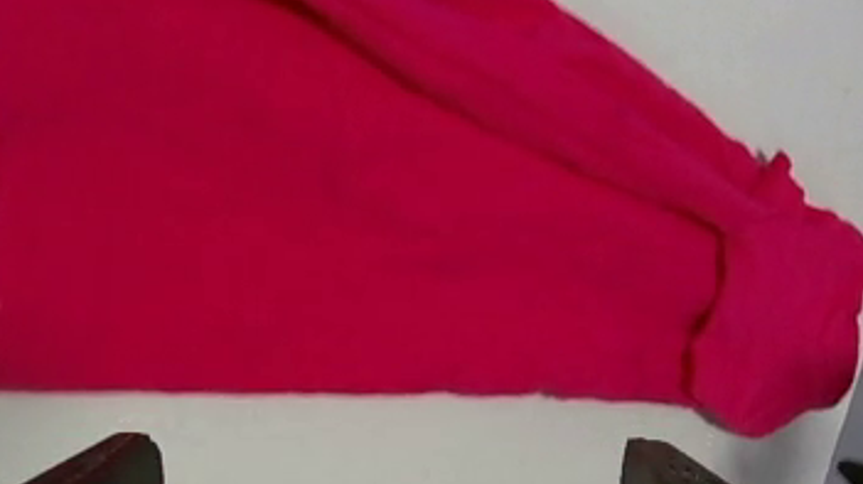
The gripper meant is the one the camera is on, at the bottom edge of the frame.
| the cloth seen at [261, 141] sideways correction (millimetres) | left: 44 |
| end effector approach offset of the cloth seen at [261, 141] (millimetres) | 152 |
